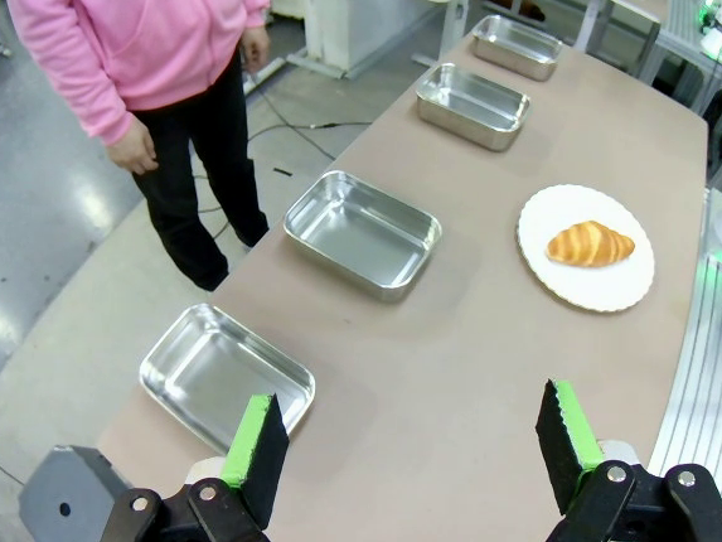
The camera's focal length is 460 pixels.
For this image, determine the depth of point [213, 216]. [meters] 1.78 meters
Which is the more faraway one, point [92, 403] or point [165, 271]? Point [165, 271]
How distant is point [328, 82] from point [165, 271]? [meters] 1.25 meters
